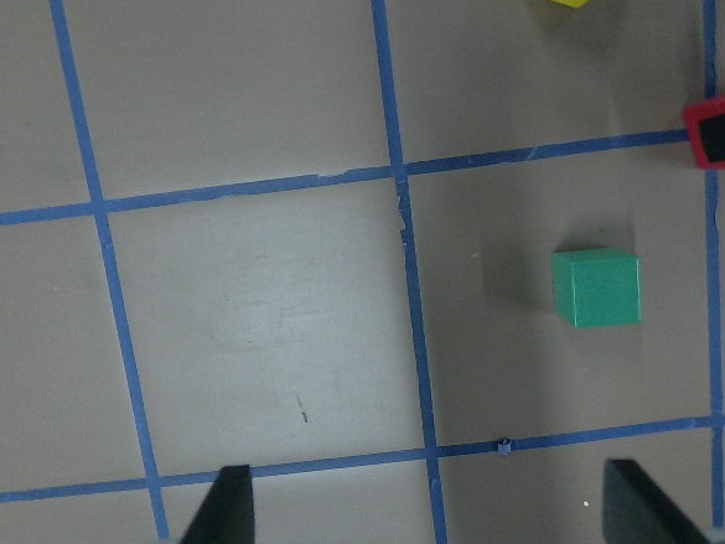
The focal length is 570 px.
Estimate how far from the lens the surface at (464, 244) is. Approximately 18 in.
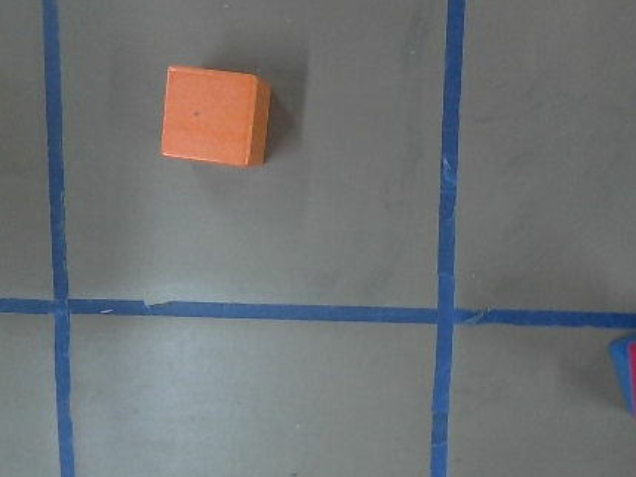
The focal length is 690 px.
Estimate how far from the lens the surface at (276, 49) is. Approximately 16 in.
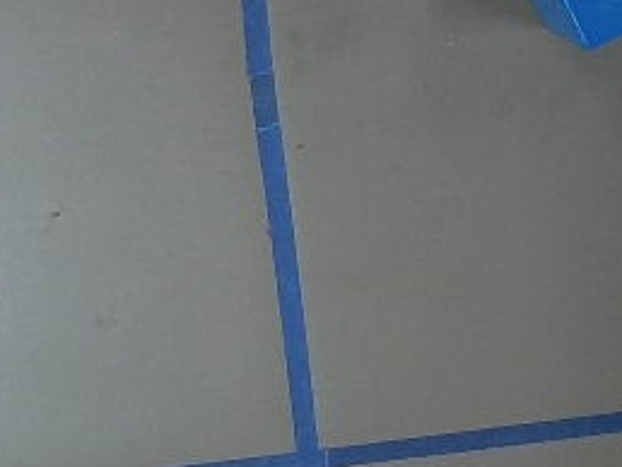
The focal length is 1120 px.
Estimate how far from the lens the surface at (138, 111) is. Approximately 18 in.
